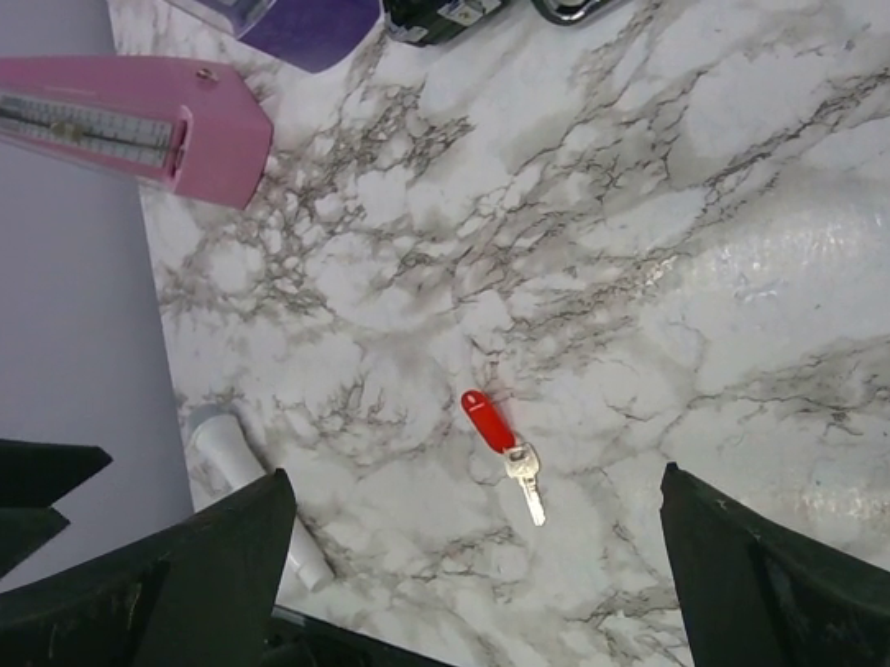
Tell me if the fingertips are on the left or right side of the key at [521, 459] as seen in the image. left
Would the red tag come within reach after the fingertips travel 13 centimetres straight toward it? No
